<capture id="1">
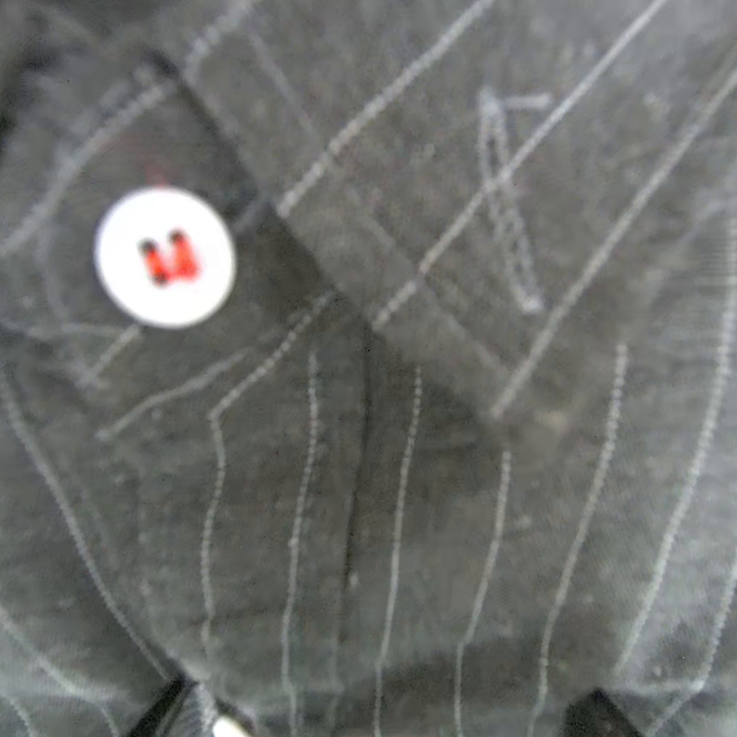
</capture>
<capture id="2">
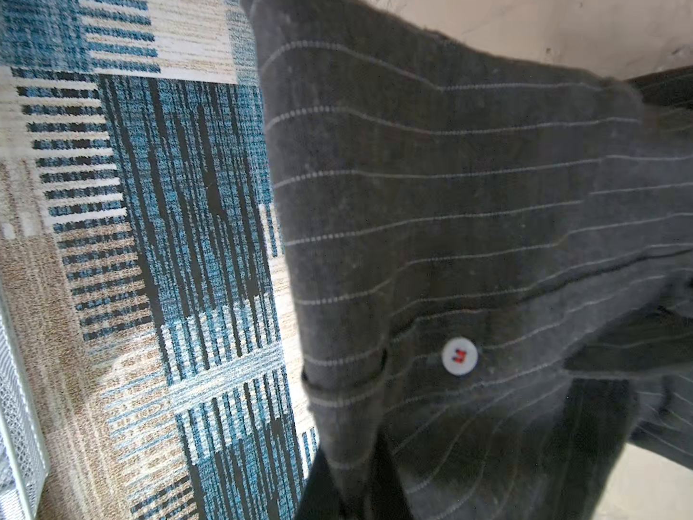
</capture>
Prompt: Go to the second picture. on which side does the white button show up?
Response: Right.

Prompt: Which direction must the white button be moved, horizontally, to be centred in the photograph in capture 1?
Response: Right.

